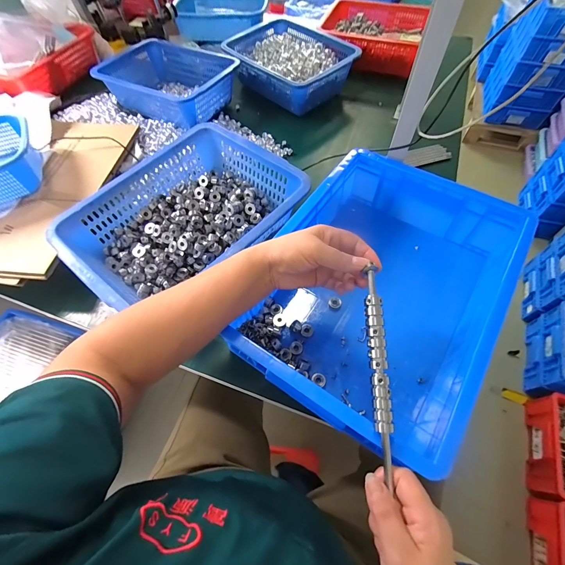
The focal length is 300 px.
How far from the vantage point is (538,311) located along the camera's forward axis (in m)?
1.19

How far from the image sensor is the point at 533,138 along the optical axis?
171.2 centimetres

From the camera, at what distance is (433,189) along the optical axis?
1.619ft

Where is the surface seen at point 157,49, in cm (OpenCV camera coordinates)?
(-33.7, -63.0, 80.3)

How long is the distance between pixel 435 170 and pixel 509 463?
3.456 ft

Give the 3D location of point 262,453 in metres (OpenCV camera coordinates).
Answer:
(-0.039, 0.333, 0.582)

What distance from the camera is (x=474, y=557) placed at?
96.3 cm

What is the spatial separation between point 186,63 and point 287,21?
31.0cm

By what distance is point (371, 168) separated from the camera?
1.752 ft

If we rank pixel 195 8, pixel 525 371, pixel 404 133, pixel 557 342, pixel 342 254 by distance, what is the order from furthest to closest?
pixel 525 371, pixel 557 342, pixel 195 8, pixel 404 133, pixel 342 254

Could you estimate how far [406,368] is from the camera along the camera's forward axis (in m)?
0.43

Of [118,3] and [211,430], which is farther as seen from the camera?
[118,3]

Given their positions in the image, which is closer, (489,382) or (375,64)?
(375,64)

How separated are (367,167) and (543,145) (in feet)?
5.75

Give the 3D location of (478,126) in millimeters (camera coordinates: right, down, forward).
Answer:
(1217, -967, 1849)

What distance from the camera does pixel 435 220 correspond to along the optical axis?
0.53 meters

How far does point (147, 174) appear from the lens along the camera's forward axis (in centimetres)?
53.7

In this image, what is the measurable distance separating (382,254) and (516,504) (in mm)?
1059

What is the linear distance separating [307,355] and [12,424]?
33.0 cm

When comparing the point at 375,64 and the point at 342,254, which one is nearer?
the point at 342,254

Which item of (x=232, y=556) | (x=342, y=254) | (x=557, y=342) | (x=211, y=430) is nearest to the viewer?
(x=232, y=556)

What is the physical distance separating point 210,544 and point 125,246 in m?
0.46

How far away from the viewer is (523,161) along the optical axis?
183.6 cm
